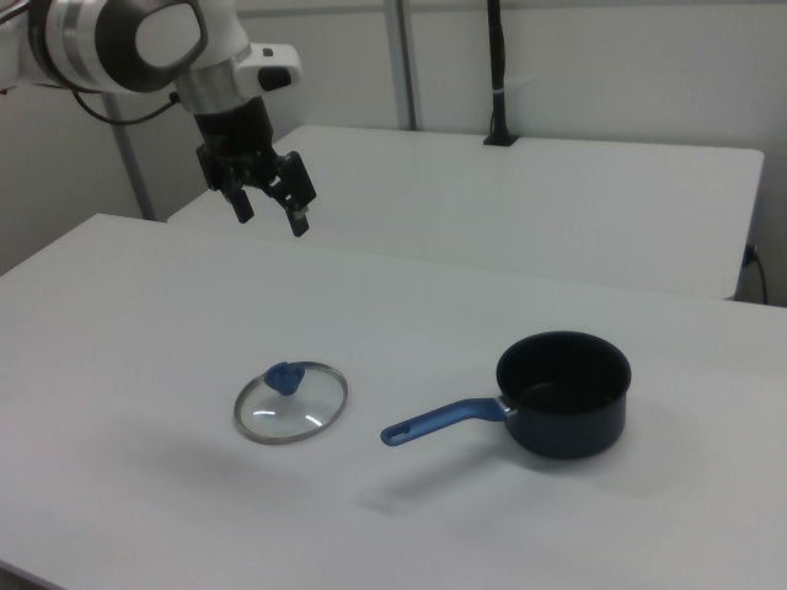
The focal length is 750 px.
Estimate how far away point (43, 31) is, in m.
0.667
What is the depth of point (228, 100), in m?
0.756
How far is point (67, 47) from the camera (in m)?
0.654
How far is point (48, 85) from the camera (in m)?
0.716
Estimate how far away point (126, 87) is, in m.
0.662
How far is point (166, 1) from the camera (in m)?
0.652
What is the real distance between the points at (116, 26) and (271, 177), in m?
0.248
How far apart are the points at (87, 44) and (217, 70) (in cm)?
13.1
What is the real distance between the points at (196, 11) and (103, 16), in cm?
8.6
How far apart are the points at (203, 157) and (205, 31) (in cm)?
19.2
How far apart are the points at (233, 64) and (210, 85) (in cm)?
3.0
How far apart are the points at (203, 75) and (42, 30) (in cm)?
14.5
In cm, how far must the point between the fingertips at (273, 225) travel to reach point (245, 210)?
4.5
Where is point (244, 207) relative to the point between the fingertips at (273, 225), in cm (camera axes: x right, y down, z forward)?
-3.8, -2.4, 1.3
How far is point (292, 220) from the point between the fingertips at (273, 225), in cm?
5.6
